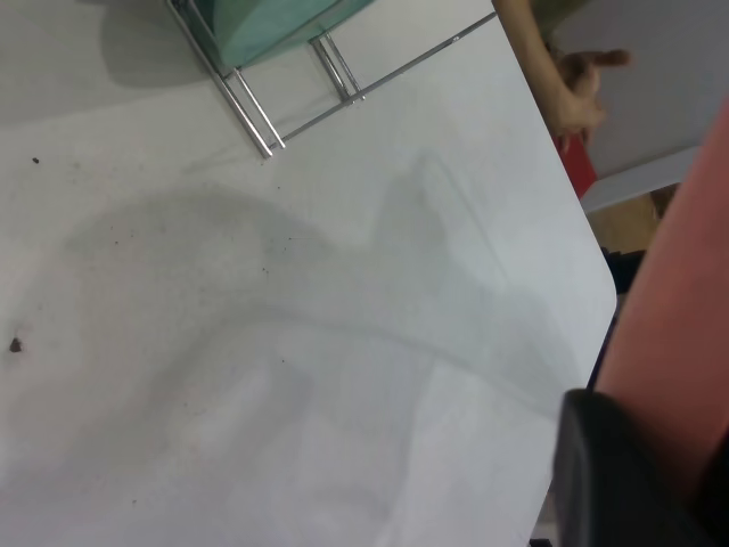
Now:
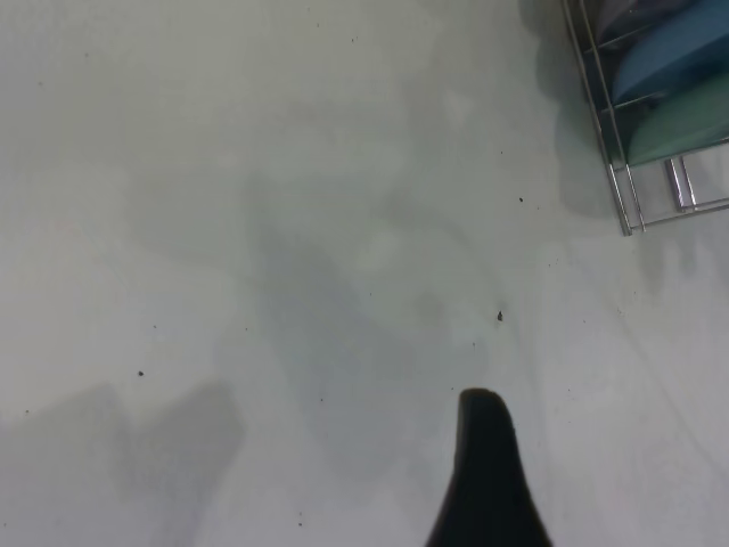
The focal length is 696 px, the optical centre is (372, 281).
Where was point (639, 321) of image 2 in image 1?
[304, 268]
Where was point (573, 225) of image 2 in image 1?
[158, 167]
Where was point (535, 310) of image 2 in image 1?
[100, 305]
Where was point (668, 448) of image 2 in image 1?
[375, 409]
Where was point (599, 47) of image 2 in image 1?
out of view
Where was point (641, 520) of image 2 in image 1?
[347, 514]
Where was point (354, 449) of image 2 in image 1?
out of view
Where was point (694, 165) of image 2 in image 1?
[362, 54]
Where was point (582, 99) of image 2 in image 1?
out of view
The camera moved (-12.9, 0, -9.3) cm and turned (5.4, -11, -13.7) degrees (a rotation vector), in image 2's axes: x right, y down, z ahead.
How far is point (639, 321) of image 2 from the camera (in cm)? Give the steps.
Same point in image 1: (304, 268)
Lens distortion: small
Corrected for the turn = (304, 268) rotated by (-5.4, 11, 13.7) degrees = (434, 333)
Shift in x = 434 - 639 = -205 px
Pixels from centre = 434 - 372 = 62 px
Depth = (focal length × move right - pixels from centre × move ahead) / shift = (696 × (-12.9) - 62 × (-9.3)) / (-205) = (-8978.4 - (-576.6)) / (-205) = -8401.8 / (-205) = 41.0 cm
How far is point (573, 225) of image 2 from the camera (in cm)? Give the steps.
Same point in image 1: (158, 167)
Lens distortion: small
Corrected for the turn = (158, 167) rotated by (-5.4, 11, 13.7) degrees = (322, 206)
Shift in x = 322 - 573 = -251 px
Pixels from centre = 322 - 372 = -50 px
Depth = (focal length × move right - pixels from centre × move ahead) / shift = (696 × (-12.9) - (-50) × (-9.3)) / (-251) = (-8978.4 - 465) / (-251) = -9443.4 / (-251) = 37.6 cm
